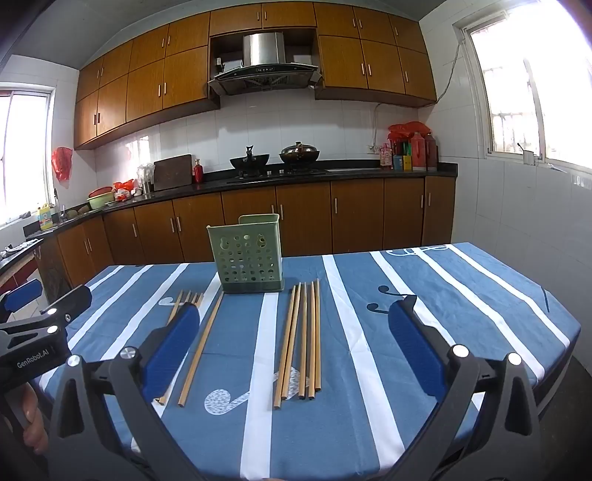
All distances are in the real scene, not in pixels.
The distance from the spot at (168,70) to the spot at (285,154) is 4 feet.
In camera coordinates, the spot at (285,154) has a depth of 5 feet.
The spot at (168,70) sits 4 feet from the camera.
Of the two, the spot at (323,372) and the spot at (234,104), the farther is the spot at (234,104).
